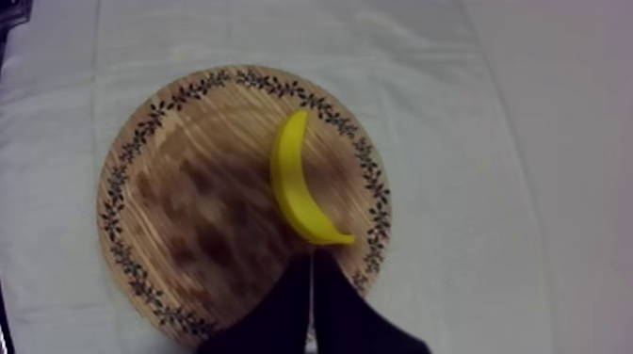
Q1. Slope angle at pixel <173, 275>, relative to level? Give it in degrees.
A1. About 9°

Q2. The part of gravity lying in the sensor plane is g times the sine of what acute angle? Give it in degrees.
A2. About 19°

